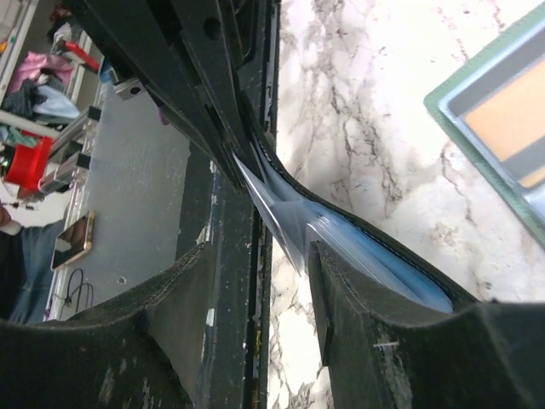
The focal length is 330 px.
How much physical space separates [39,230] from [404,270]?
3.595ft

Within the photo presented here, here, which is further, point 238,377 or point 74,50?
point 74,50

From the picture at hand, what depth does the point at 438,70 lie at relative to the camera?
230mm

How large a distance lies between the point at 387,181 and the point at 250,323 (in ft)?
0.552

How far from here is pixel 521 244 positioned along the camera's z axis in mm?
174

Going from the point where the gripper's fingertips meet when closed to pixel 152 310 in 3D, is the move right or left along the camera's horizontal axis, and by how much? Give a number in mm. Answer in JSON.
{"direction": "left", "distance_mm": 23}

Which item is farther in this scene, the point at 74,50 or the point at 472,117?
the point at 74,50

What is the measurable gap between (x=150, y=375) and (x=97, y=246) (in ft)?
1.828

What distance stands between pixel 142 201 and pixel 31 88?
1.728m

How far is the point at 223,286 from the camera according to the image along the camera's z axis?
0.327m

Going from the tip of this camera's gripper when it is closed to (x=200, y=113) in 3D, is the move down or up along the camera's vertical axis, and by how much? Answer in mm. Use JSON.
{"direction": "up", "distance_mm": 64}

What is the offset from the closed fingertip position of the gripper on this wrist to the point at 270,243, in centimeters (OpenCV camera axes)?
(0.1, 1.3, 14.8)

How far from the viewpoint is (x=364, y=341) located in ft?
0.209

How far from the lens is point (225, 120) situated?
0.162 meters

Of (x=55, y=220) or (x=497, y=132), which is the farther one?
(x=55, y=220)

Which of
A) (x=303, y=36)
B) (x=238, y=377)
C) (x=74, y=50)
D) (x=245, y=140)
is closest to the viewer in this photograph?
(x=245, y=140)

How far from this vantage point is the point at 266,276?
29.4 cm

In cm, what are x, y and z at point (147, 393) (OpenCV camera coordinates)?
(-2.9, 4.2, 7.4)

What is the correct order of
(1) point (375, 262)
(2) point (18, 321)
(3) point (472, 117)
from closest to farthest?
(1) point (375, 262) < (3) point (472, 117) < (2) point (18, 321)

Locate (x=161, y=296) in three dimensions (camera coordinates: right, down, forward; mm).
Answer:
(-30, 24, 88)

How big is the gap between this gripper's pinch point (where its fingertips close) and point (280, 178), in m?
0.035

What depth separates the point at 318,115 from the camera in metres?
0.297

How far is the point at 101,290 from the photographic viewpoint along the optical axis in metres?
0.506

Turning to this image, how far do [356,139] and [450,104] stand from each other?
0.076 metres

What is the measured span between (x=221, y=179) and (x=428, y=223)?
229mm

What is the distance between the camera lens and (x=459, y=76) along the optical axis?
0.208 meters

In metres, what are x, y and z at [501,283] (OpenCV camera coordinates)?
(0.121, 0.041, 0.176)
